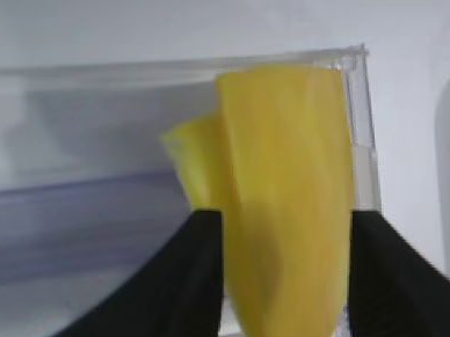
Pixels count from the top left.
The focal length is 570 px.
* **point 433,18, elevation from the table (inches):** 0
